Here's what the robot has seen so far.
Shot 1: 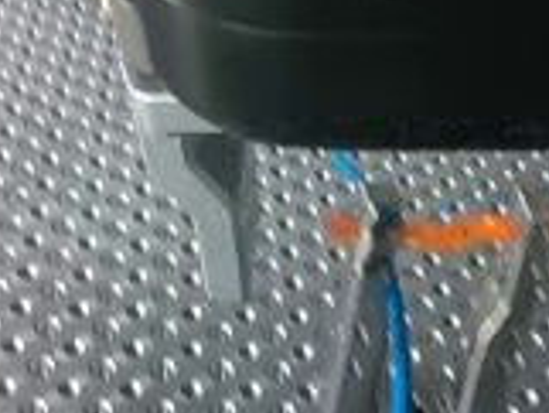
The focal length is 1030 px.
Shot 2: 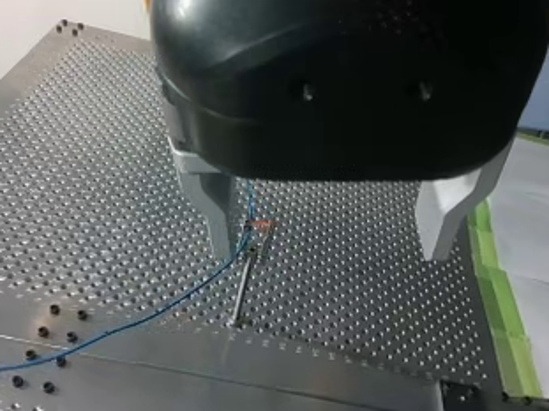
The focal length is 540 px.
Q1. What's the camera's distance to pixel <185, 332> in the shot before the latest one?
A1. The camera is 375 mm from pixel <185, 332> in the shot before the latest one.

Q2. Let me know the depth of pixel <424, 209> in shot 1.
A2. Maybe 459 mm.

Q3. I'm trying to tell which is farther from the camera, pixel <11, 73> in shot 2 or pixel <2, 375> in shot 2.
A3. Pixel <11, 73> in shot 2, it's more distant.

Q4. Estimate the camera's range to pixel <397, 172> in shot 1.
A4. It's about 484 mm away.

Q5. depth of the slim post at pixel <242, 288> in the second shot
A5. About 603 mm from the camera.

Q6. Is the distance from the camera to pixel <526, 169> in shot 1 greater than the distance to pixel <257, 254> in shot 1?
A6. yes

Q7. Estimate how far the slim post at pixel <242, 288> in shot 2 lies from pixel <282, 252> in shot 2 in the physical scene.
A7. I'd say 141 mm.

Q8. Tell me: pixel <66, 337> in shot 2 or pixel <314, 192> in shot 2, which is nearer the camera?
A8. Pixel <66, 337> in shot 2 is in front.

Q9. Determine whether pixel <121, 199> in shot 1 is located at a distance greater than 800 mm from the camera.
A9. no

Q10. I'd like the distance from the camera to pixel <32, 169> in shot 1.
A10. It's about 454 mm away.

